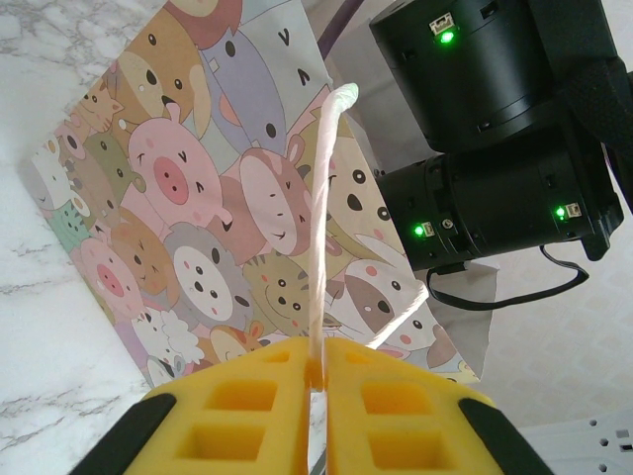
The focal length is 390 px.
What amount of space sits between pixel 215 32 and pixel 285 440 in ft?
0.49

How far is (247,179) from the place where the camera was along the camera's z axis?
0.17 metres

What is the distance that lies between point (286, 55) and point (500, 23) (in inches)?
2.87

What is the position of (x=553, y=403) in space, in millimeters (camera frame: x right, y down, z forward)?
(413, 290, 665)

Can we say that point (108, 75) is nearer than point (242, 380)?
No

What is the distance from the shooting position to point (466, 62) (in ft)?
0.43

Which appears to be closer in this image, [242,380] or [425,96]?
[242,380]

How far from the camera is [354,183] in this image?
0.15 metres

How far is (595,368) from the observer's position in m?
0.61

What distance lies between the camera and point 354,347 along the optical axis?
0.08m

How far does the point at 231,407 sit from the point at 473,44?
131 mm

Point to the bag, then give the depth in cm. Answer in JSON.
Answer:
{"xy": [189, 228], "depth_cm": 21.0}

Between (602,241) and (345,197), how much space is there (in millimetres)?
107

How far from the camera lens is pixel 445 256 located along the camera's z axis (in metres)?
0.19

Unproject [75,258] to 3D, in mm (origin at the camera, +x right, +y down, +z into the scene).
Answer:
(-184, 18, 295)

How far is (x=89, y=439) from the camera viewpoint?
0.28 meters

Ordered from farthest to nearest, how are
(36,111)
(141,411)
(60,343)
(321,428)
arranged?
(321,428) > (36,111) > (60,343) > (141,411)

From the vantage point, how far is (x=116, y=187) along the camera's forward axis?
8.96 inches
